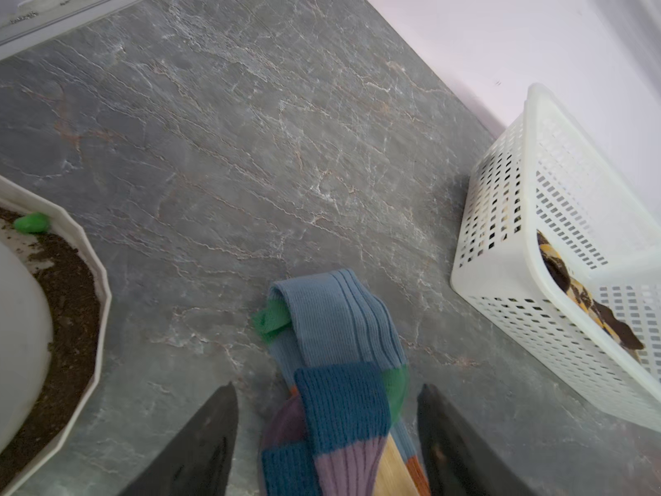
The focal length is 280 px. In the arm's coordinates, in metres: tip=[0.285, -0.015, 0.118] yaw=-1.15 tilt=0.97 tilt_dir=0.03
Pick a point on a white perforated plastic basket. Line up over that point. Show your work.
White perforated plastic basket: pixel (545, 183)
Going straight down, the gripper lands at: (242, 387)
Offset right in the picture ≈ 0.366 m
Offset up in the picture ≈ 0.225 m
Picture right, in the arm's axes = (cos(yaw), sin(yaw)) = (cos(-1.15), sin(-1.15)) = (0.408, -0.913)
Picture up, in the arm's axes = (-sin(yaw), cos(yaw)) = (0.913, 0.408)
Move = offset right * picture right + offset up * picture up = 0.366 * (0.408, -0.913) + 0.225 * (0.913, 0.408) = (0.355, -0.242) m
Goal = tip + move = (0.285, -0.015) + (0.355, -0.242) = (0.640, -0.257) m
Distance to move = sqrt(0.355^2 + (-0.242)^2) = 0.430 m
Already lined up (within 0.02 m)? 0.430 >= 0.02, so no
